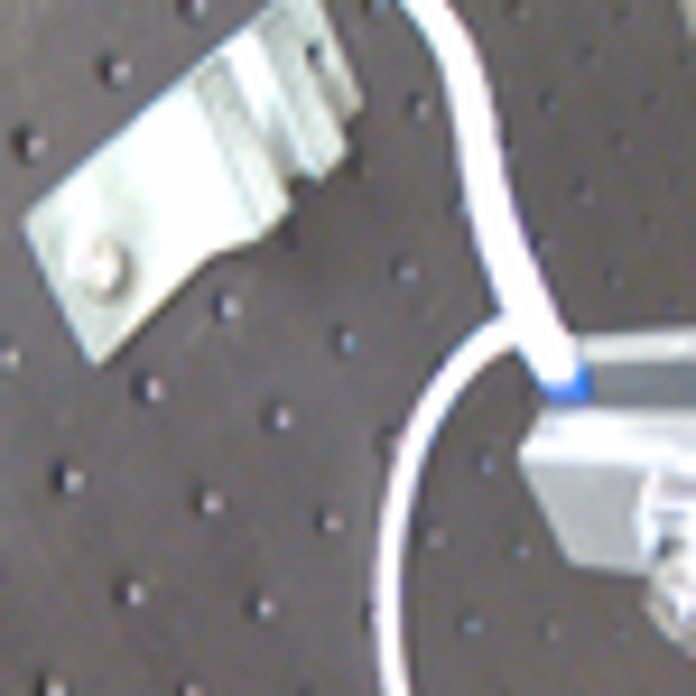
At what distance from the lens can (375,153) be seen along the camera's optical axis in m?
0.262

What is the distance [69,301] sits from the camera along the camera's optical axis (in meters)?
0.210

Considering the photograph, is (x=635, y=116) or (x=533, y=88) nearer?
(x=533, y=88)

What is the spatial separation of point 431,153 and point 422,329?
0.122 feet

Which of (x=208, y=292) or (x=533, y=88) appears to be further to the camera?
(x=533, y=88)

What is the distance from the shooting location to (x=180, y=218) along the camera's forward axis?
0.739 feet

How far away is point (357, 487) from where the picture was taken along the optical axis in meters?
0.255

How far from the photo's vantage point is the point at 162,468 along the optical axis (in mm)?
224

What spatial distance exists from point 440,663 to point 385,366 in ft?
0.215

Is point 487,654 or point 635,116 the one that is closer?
point 487,654

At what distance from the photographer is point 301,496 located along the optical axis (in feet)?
0.806

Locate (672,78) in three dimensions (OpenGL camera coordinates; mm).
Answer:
(117, 74, -340)

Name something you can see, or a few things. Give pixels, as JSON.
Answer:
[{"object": "cable", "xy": [477, 180]}]

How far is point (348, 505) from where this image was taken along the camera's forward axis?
25.3 cm

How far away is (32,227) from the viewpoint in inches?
8.11

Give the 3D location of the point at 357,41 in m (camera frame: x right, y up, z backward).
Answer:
(0.002, 0.061, -0.259)

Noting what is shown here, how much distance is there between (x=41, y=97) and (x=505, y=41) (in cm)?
14.3
